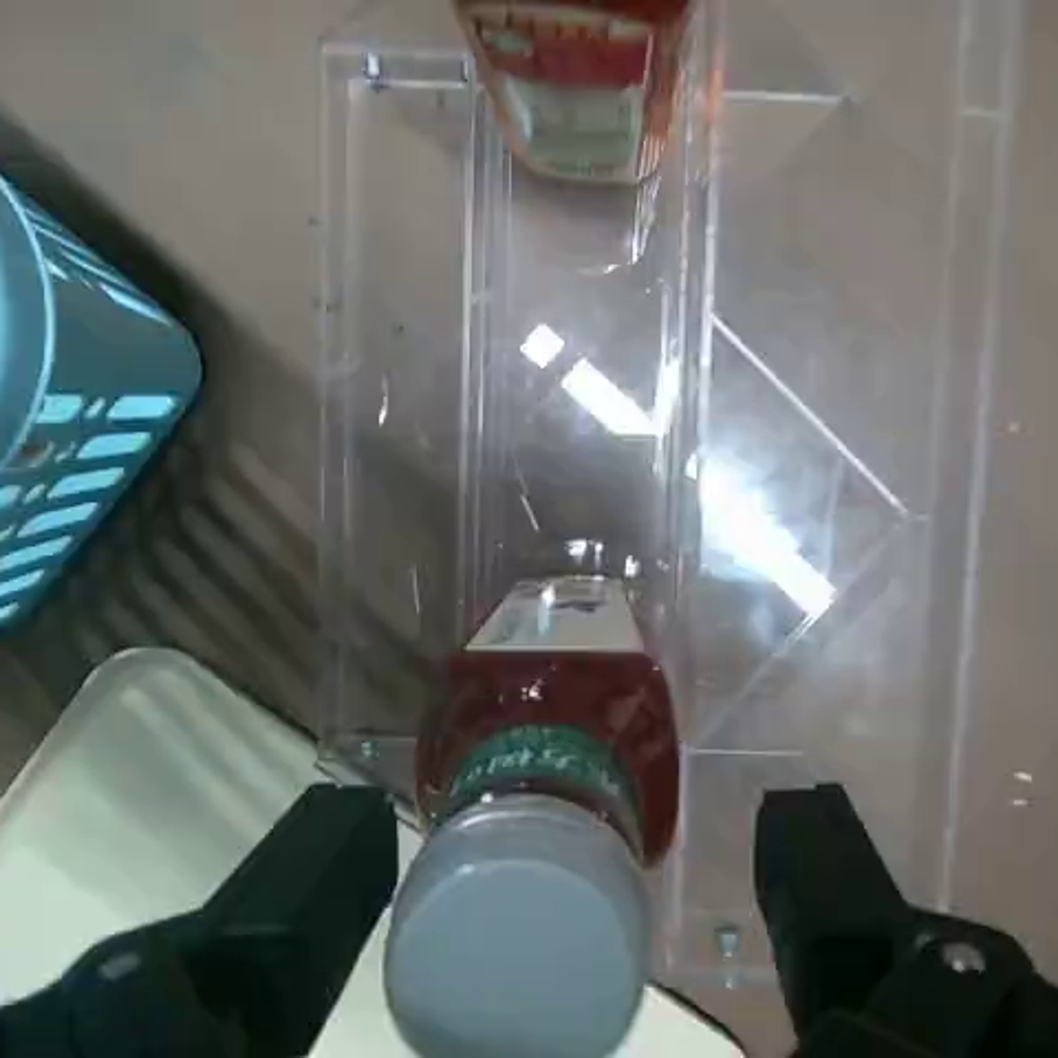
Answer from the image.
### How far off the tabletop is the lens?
The camera is at 39.6 centimeters.

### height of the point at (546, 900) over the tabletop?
Its height is 27.8 centimeters.

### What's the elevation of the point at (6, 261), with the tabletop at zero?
Its height is 17.6 centimeters.

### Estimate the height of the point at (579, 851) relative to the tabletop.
It's 27.3 centimeters up.

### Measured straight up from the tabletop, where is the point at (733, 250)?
Its height is 0.0 centimeters.

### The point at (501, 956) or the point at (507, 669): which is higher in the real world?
The point at (501, 956) is higher.

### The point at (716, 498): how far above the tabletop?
Its height is 0.0 centimeters.

